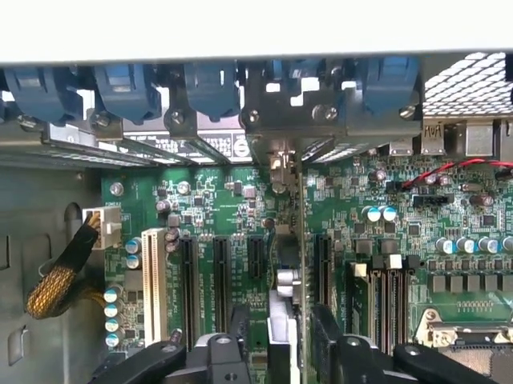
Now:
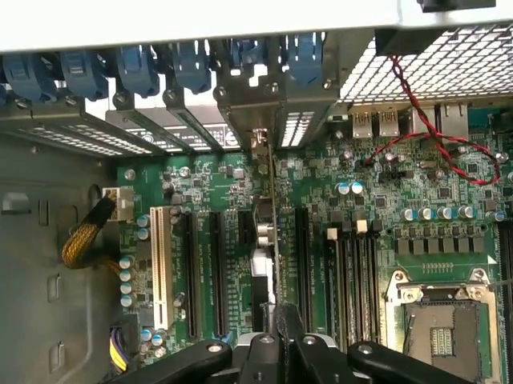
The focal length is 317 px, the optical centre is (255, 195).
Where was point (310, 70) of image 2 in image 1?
[395, 93]
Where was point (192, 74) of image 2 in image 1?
[213, 92]
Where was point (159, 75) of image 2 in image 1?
[160, 90]
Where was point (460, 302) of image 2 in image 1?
[499, 346]
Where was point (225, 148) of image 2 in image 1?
[233, 161]
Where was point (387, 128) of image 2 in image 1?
[430, 145]
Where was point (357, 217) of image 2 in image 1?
[387, 247]
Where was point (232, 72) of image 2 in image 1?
[268, 87]
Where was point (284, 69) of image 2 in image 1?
[345, 85]
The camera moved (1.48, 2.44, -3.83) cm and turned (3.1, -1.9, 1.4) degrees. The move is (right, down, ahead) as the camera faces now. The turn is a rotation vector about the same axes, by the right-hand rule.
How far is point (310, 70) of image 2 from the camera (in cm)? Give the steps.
Match in image 1: (395, 93)
Lens distortion: small
With the camera's turn undone = (395, 93) rotated by (-3.1, 1.9, -1.4) degrees = (403, 107)
Parallax in x = 403 - 310 = 93 px
Pixels from centre = 403 - 255 = 148 px
Depth = (focal length * move right - pixels from centre * move ahead) / parallax = (317 * 1.48 - 148 * (-3.83)) / 93 = (469.16 - (-566.84)) / 93 = 1036 / 93 = 11.1 cm
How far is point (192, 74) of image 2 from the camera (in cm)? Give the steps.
Match in image 1: (213, 92)
Lens distortion: small
With the camera's turn undone = (213, 92) rotated by (-3.1, 1.9, -1.4) degrees = (222, 112)
Parallax in y = 112 - 74 = 38 px
Pixels from centre = 112 - 195 = -83 px
Depth = (focal length * move down - pixels from centre * move ahead) / parallax = (317 * 2.44 - (-83) * (-3.83)) / 38 = (773.48 - 317.89) / 38 = 455.59 / 38 = 12.0 cm
